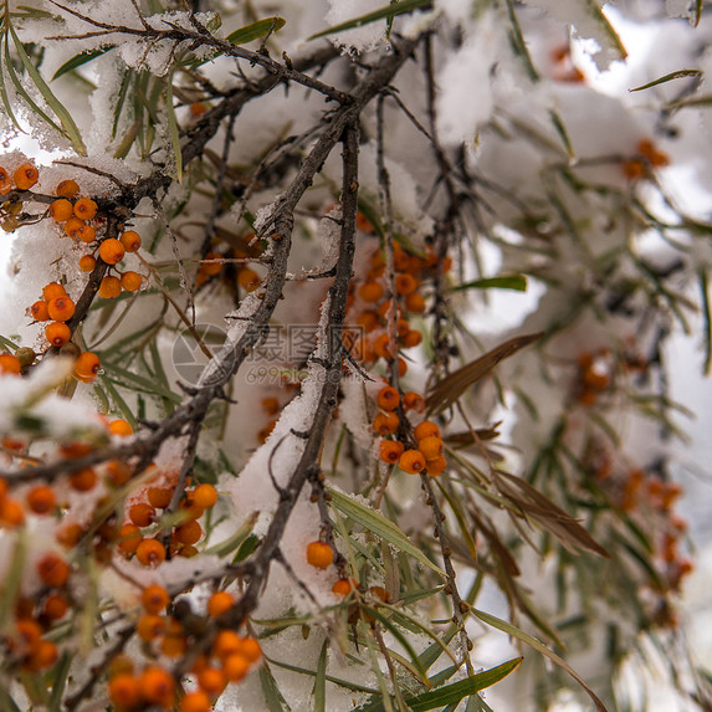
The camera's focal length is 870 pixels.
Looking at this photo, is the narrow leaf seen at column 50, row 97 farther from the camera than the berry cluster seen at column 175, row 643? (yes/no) yes
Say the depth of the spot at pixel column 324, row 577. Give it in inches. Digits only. 9.5
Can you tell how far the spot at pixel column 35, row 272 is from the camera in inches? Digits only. 11.6
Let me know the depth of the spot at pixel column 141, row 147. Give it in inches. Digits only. 11.8
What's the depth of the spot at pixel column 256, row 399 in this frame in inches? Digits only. 13.8
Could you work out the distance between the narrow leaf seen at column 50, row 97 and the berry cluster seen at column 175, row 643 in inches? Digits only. 6.9
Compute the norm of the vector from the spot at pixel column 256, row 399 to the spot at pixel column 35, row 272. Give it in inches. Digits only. 4.1
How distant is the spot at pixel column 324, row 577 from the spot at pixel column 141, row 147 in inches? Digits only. 6.2
